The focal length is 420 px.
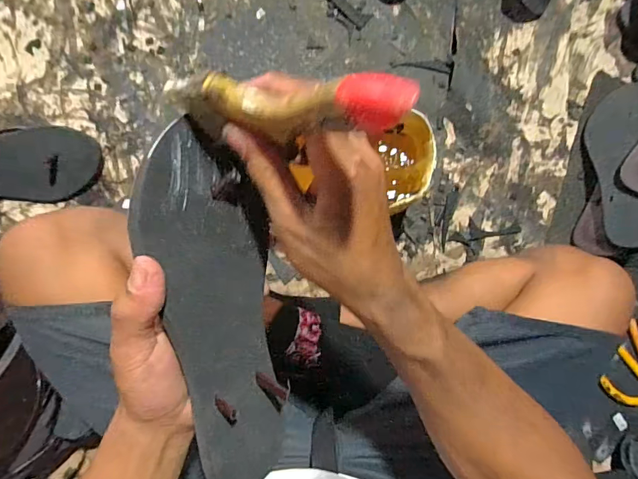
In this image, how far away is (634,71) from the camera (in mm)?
602

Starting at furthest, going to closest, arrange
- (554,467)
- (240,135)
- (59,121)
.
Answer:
1. (59,121)
2. (554,467)
3. (240,135)

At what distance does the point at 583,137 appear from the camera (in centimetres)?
59.1

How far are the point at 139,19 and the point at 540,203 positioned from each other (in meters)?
0.625

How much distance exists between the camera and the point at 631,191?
533 millimetres

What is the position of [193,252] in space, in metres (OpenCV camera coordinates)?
(-0.077, 0.009, 0.259)

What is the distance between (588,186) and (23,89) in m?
0.797

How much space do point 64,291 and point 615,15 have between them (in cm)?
79.7

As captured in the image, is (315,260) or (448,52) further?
(448,52)

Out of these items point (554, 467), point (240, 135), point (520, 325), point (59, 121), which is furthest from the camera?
point (59, 121)

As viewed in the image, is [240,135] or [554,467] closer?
[240,135]

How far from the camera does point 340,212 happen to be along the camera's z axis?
23.2 cm

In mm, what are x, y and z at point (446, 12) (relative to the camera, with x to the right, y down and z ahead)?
(185, -325, 610)

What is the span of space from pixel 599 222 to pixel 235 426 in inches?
21.32

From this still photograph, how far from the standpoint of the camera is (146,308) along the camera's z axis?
22.6cm

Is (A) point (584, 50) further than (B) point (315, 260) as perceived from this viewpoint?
Yes

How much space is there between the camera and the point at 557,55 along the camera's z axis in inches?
24.12

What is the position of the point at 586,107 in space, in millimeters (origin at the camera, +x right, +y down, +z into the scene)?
(388, -189, 601)

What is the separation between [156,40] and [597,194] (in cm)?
65.1

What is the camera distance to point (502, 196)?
60.3 centimetres

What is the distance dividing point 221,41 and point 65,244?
14.88 inches

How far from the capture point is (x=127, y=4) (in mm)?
609

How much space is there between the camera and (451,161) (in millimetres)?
605
